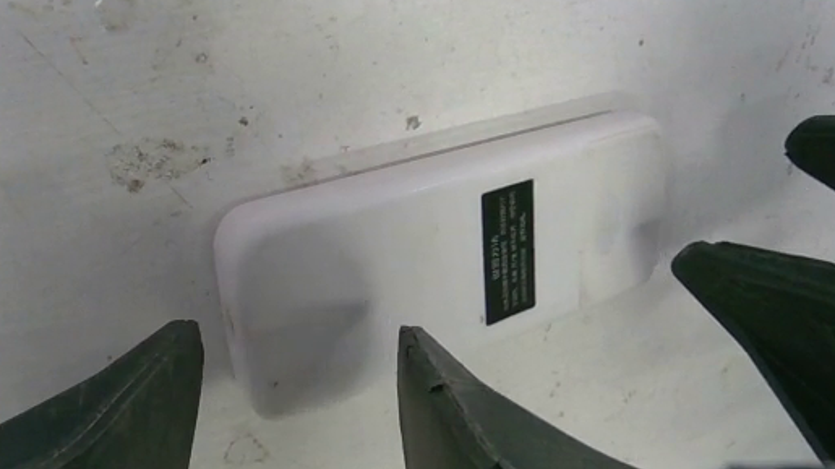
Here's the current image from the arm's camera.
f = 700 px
<question>you're the gripper. is the dark label less than 20 cm from your fingertips?</question>
<answer>Yes</answer>
